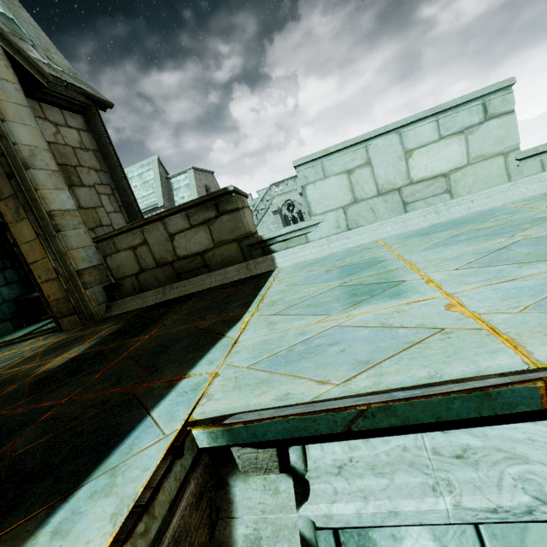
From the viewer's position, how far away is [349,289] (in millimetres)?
2055

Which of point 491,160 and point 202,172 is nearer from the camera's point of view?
point 491,160

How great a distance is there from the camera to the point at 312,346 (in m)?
1.42

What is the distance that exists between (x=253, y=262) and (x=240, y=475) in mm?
2952

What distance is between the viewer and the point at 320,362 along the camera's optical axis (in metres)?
1.26

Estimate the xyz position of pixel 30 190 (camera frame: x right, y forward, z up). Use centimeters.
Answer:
(-364, 410, 125)

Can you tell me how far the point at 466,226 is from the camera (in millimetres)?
2660

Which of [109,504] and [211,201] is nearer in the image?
[109,504]

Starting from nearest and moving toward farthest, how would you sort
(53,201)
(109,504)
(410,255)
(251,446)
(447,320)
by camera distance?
1. (109,504)
2. (251,446)
3. (447,320)
4. (410,255)
5. (53,201)

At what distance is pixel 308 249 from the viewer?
3730mm

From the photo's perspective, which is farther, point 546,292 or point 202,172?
point 202,172

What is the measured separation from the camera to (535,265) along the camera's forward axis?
1480 millimetres

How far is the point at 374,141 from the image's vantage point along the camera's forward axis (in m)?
3.37

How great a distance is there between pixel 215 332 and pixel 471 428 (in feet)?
5.22

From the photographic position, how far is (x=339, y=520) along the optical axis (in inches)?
41.3

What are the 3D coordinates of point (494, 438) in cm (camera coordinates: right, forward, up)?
(83, 102, -61)

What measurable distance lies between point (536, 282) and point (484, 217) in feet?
5.92

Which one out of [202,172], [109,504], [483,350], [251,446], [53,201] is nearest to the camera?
[109,504]

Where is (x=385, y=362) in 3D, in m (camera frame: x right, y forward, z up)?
(0.46, 1.11, -0.36)

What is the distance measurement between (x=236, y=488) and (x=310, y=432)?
1.56 feet

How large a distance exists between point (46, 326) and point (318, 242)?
5.82 meters

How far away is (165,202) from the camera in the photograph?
30109 mm

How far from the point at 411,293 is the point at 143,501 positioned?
1.62m
